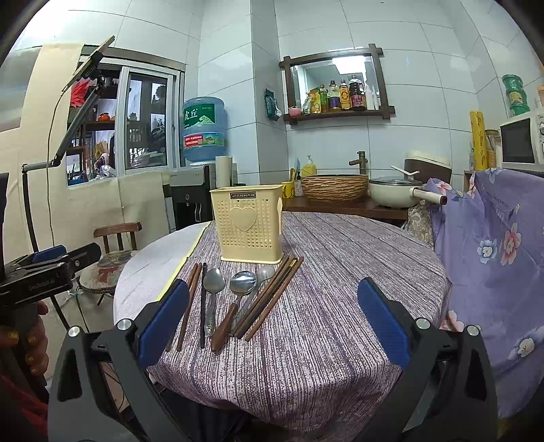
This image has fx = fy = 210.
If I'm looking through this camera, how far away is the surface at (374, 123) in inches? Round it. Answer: Around 45 inches
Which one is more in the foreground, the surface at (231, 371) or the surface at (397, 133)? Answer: The surface at (231, 371)
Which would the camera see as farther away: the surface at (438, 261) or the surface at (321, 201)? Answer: The surface at (321, 201)
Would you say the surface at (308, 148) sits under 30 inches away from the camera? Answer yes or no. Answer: No
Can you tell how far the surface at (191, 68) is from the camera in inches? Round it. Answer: Around 46 inches
